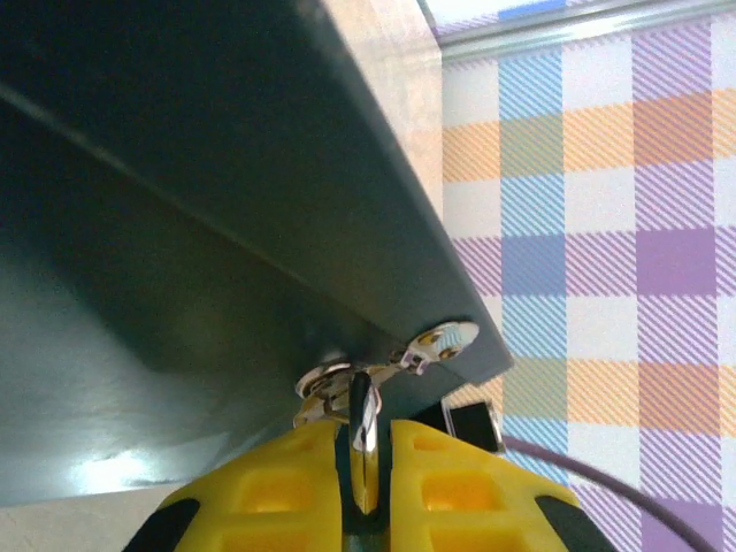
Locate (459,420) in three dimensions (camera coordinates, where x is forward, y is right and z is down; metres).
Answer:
(0.198, 0.043, 0.063)

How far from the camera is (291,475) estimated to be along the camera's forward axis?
7.0cm

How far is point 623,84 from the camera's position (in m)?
0.617

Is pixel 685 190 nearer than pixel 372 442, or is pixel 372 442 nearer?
pixel 372 442

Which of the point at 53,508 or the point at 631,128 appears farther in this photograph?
the point at 631,128

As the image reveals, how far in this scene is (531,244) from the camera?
65.7cm

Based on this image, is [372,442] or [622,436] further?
[622,436]

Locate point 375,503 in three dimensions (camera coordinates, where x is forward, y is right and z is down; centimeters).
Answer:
(7.5, 0.2, 3.8)

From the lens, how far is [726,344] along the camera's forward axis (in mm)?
564

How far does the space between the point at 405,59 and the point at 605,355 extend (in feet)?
1.531

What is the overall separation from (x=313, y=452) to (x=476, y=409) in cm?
13.8

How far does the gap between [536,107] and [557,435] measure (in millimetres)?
475

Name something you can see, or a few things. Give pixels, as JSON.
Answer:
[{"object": "key", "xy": [443, 340]}]

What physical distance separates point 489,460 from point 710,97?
715 mm

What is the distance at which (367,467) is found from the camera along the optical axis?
0.072 m

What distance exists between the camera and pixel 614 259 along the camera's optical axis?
2.018 ft

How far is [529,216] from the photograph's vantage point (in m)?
0.659

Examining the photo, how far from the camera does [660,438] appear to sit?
1.928 ft
